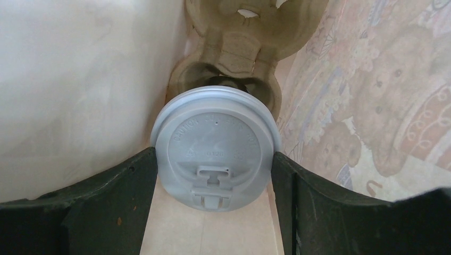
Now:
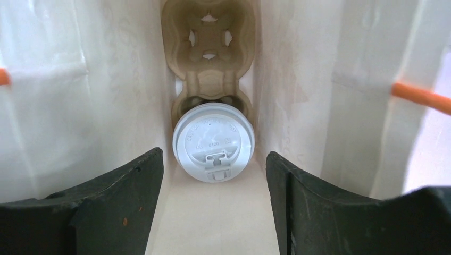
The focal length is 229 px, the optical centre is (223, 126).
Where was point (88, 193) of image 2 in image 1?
on the gripper
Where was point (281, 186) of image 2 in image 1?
on the gripper
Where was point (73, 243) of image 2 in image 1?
on the gripper
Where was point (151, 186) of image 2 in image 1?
on the gripper
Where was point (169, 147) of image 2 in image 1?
hidden
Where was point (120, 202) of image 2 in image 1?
on the gripper
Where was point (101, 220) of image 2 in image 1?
on the gripper
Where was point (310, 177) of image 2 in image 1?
on the gripper
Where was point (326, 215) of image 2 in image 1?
on the gripper
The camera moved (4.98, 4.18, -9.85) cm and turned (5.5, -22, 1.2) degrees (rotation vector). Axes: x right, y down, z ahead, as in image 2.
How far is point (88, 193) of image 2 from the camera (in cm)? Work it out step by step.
Match in image 1: it moves with the camera, so can't triangulate
Depth ~ 7.7 cm
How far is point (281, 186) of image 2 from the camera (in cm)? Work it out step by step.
Match in image 1: it moves with the camera, so can't triangulate
Depth ~ 10.6 cm
